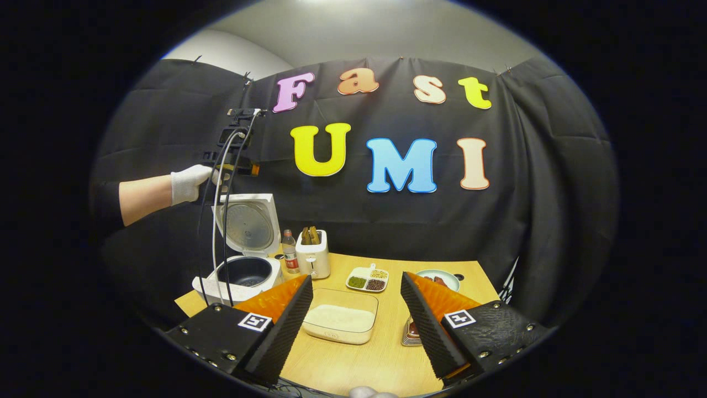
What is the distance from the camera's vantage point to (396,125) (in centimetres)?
79.8

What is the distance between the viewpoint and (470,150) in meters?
0.73

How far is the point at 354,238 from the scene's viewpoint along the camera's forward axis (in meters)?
0.90

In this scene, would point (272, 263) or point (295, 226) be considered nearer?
point (272, 263)

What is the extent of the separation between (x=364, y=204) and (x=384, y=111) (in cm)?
55.2

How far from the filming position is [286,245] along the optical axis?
648 mm

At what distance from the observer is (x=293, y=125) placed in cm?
85.2

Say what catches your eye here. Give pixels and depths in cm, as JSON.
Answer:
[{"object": "rice cooker", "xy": [242, 271], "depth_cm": 49.4}]

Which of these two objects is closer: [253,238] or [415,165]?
[253,238]

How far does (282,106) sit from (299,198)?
2.050 ft

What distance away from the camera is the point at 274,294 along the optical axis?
0.11m

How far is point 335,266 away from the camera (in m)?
0.76

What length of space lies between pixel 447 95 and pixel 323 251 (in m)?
1.08

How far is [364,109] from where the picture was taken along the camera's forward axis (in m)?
0.81

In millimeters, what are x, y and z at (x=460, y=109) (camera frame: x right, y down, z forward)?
(570, -572, 719)

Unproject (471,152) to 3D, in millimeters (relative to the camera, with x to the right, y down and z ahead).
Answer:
(585, -285, 730)

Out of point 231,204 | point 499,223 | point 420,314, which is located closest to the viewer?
point 420,314

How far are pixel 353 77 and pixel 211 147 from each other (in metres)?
1.03
